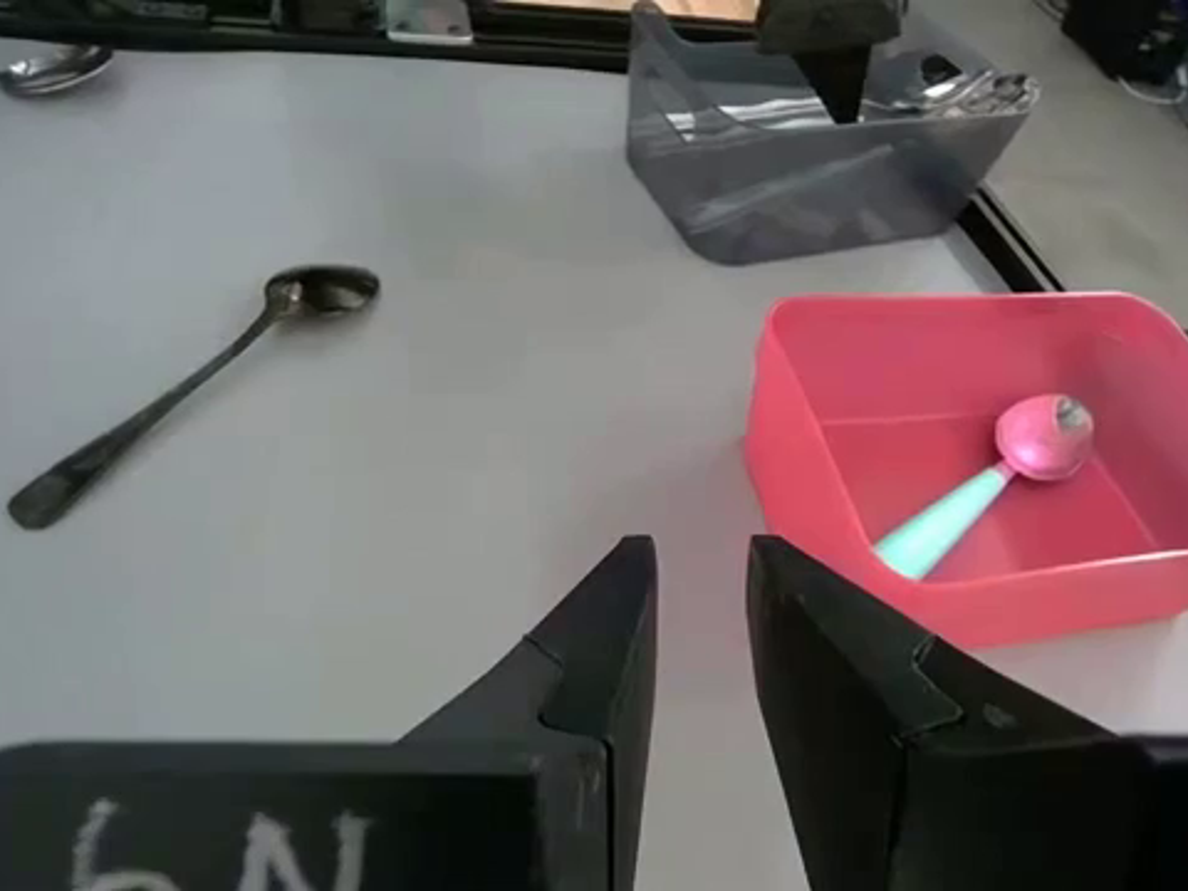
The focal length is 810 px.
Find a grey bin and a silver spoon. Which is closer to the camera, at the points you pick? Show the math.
Grey bin: pixel (775, 184), depth ≈ 40.8 cm
Silver spoon: pixel (313, 293), depth ≈ 34.6 cm
Compare the depths: 34.6 < 40.8
Closer: silver spoon
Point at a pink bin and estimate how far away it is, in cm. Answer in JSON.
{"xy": [857, 446], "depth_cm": 34.6}
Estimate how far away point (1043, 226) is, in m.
2.19
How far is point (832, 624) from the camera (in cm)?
7.8
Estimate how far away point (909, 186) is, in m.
0.44
